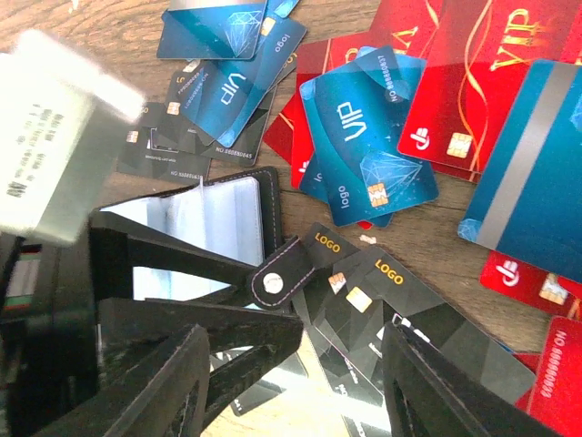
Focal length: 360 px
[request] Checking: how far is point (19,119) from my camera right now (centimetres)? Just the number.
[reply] 8
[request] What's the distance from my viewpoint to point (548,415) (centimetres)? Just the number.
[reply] 14
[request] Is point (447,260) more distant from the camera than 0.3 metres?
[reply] no
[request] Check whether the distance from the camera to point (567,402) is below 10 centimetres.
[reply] no
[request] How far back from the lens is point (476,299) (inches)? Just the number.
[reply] 6
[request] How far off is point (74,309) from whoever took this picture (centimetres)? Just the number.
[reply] 9
